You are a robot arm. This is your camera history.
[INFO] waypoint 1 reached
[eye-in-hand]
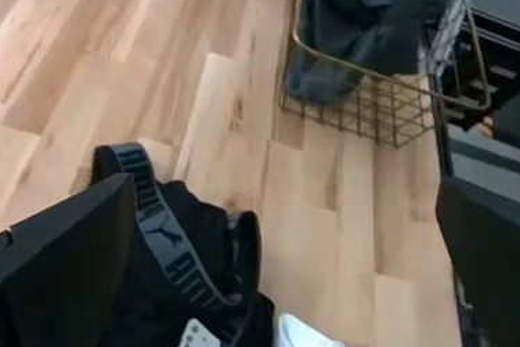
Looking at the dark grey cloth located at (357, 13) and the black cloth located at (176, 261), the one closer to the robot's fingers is the black cloth.
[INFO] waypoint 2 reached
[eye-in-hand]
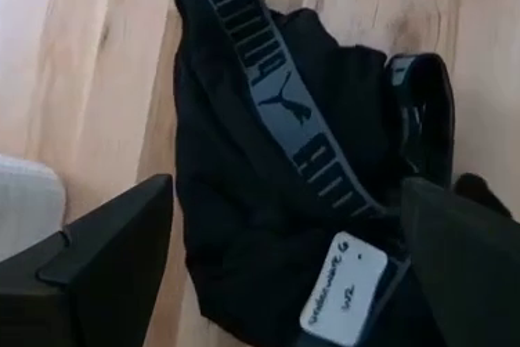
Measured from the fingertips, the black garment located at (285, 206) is 129 mm away.
